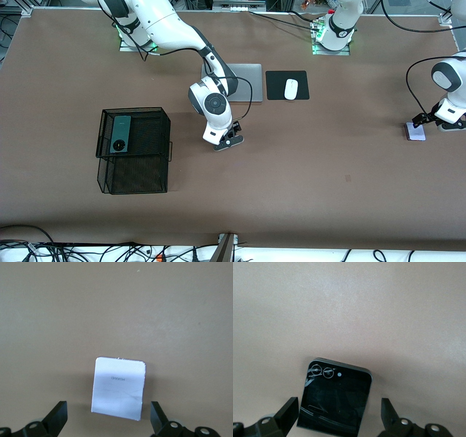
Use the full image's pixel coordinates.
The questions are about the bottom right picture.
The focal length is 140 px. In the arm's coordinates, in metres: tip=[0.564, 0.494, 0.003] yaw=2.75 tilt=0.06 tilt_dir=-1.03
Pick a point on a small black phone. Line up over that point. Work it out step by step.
Small black phone: at (334, 398)
Where the gripper would land: (341, 401)
Gap right in the picture ≈ -0.006 m
Gap up in the picture ≈ 0.007 m
Picture right, in the arm's axes = (cos(yaw), sin(yaw)) = (cos(2.75), sin(2.75)) = (-0.924, 0.382)
Picture up, in the arm's axes = (-sin(yaw), cos(yaw)) = (-0.382, -0.924)
Move = gap right * picture right + gap up * picture up = -0.006 * (-0.924, 0.382) + 0.007 * (-0.382, -0.924) = (0.003, -0.009) m
New position = tip + move = (0.564, 0.494) + (0.003, -0.009) = (0.567, 0.485) m
Length of the move = sqrt(0.003^2 + (-0.009)^2) = 0.009 m
Already lined up (within 0.02 m)? 0.009 < 0.02, so yes
